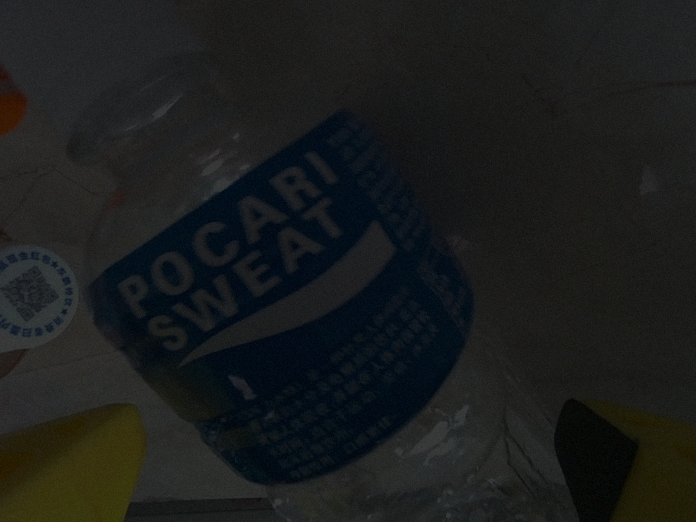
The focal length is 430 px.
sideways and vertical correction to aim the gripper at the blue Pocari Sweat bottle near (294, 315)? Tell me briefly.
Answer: 0.9cm left and 3.6cm up.
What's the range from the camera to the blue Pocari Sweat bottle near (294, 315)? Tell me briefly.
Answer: Approximately 6.7cm.
